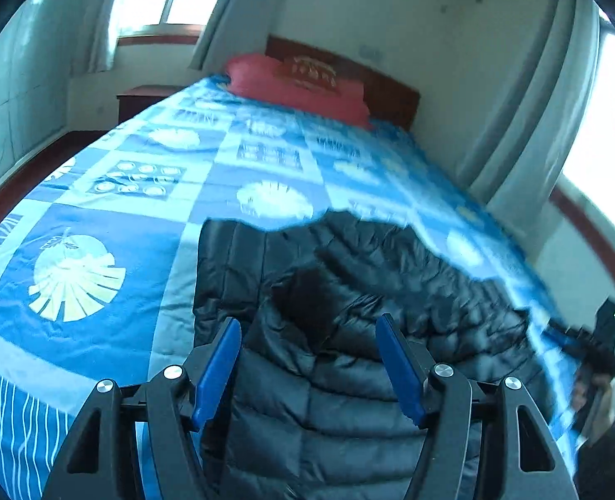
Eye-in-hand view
The picture puts the surface at <441, 195> at a depth of 85.3 cm.
The picture puts the surface at <457, 116> at a depth of 116.4 cm.
The direct distance between the surface at <482, 210> and the surface at <182, 314> works out to 116.3 cm.
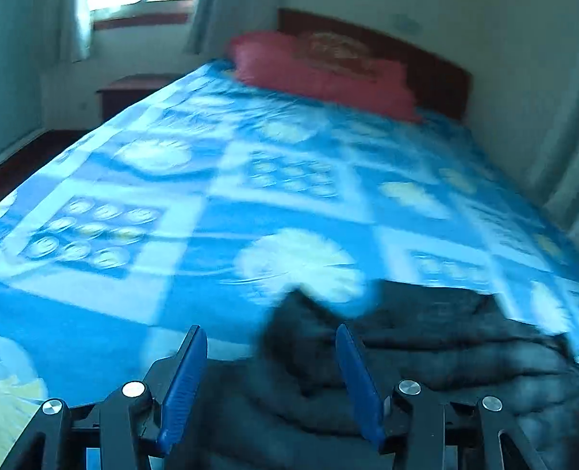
The picture puts the surface at <226, 457> at a depth of 14.1 cm.
The picture puts the surface at <111, 425> at a depth of 5.0 cm.
The direct distance between the surface at <111, 425> and the surface at <226, 457> works out to 12.9 cm.
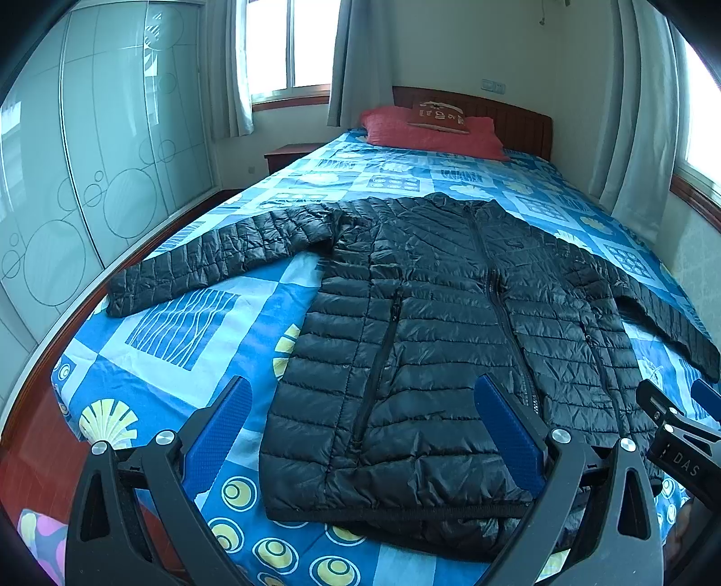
The picture puts the surface at <338, 93> at a depth of 153.2 cm.
The picture puts the surface at <350, 303> at a depth of 35.6 cm.
The direct distance between the surface at <226, 227> and the surface at <238, 125> works out to 197.3 cm.
